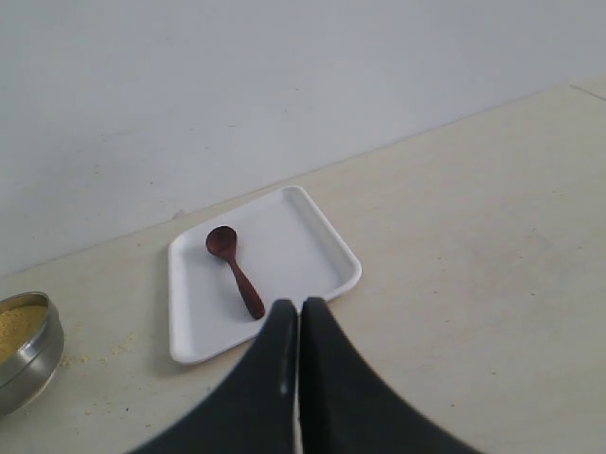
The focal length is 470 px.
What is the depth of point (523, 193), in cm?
47.7
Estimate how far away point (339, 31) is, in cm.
58.9
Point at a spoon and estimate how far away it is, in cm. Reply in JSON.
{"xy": [222, 240], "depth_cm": 57.2}
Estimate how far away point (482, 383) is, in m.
0.315
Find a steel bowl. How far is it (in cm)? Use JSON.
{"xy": [28, 369], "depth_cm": 43.3}
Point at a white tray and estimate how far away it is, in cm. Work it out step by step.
Location: (294, 255)
Opposite edges: (170, 308), (333, 228)
Size in pixels = √((333 − 170)² + (308 − 228)²) = 182 px
Physical size ≈ 19.5 cm
Depth = focal length × physical size / size in pixels = 470 × 19.5 / 182 = 50.4 cm
